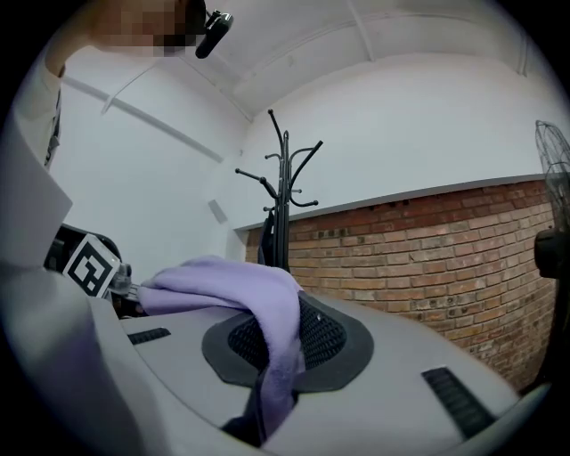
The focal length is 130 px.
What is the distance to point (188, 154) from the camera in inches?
37.78

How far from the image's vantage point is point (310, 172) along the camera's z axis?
79.1 centimetres

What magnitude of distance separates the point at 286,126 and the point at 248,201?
0.783 m

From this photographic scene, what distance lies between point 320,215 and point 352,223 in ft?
0.695

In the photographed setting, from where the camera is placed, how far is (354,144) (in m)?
0.659

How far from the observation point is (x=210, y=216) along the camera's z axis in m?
1.102

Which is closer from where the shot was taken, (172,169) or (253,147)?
(172,169)

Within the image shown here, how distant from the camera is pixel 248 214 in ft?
3.415

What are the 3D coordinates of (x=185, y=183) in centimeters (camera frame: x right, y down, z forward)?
(-87.7, -36.4, 94.0)

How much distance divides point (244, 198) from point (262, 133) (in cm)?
80.1

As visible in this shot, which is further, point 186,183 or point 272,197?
point 186,183

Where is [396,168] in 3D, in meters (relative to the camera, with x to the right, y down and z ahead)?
(0.505, -0.270, 0.505)

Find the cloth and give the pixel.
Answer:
(268, 313)

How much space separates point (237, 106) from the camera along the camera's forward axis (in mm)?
1402

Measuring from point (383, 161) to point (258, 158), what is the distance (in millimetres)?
1029

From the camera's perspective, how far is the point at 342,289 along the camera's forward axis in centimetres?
65.6

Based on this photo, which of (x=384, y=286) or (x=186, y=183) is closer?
(x=384, y=286)

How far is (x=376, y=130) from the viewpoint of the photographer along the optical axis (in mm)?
591

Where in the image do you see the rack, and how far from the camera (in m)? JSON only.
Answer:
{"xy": [283, 206], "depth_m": 0.463}
